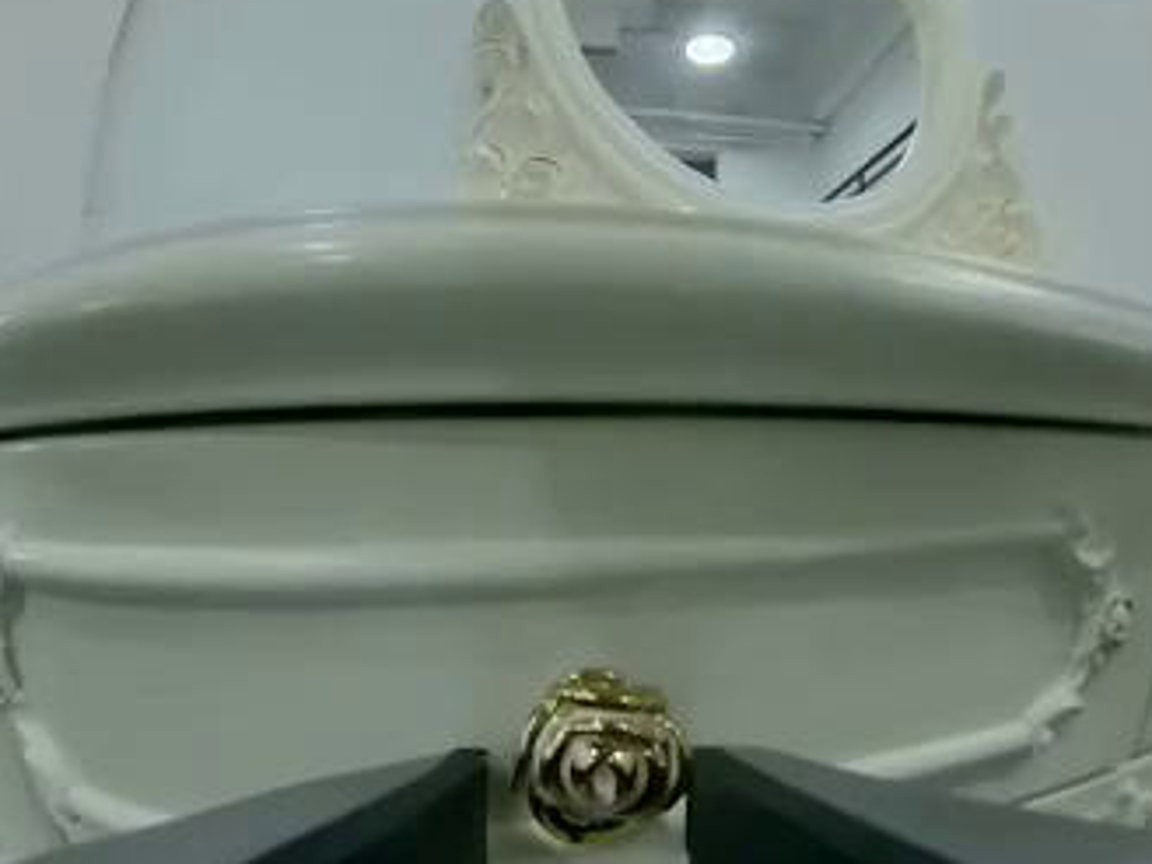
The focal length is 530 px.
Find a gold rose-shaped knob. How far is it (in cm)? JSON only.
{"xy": [604, 760], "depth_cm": 9.5}
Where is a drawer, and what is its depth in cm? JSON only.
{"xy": [215, 617], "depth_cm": 9.9}
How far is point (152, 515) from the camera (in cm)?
9.4
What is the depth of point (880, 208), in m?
0.459
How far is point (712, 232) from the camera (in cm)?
8.4
